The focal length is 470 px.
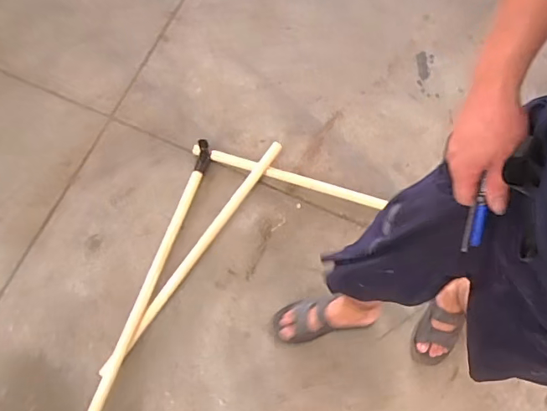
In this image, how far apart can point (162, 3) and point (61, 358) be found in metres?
1.178

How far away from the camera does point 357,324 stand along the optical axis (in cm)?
116.7

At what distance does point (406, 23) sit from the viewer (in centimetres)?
148.7

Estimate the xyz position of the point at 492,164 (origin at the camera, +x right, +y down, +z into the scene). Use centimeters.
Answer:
(22.9, -4.3, 48.0)

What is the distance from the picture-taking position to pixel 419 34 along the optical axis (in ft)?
4.811

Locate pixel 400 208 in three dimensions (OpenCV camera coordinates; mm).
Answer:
(178, 5, 647)

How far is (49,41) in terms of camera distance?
1626mm

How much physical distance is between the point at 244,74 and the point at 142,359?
34.88 inches

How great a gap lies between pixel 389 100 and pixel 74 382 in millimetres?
1192

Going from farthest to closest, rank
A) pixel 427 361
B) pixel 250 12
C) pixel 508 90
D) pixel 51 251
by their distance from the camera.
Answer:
1. pixel 250 12
2. pixel 51 251
3. pixel 427 361
4. pixel 508 90

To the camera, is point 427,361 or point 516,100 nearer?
point 516,100

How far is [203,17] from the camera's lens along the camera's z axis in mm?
1579

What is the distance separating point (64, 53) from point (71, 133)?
31.0 centimetres

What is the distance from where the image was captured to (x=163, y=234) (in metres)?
1.379

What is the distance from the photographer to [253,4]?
5.158 feet

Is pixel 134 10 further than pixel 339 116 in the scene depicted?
Yes

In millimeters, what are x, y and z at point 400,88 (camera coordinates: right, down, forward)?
(389, -355, 1429)

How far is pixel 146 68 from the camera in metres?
1.538

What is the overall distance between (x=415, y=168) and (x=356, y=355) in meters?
0.550

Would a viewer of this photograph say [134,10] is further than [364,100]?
Yes

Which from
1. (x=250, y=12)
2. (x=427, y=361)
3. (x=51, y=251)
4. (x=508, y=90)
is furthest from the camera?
(x=250, y=12)

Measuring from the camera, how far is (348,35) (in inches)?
58.87

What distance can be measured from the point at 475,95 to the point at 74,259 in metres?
1.222
